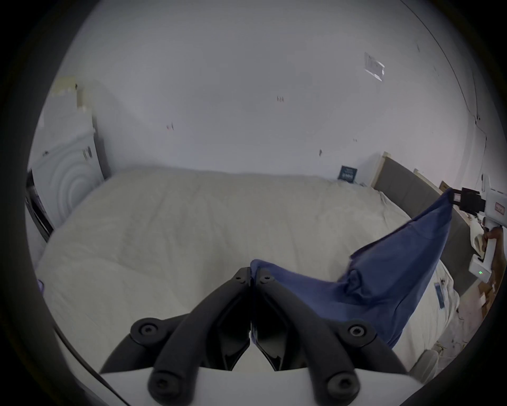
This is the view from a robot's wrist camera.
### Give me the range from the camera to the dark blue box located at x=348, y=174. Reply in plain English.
It's roughly 103.7 centimeters from the lens.

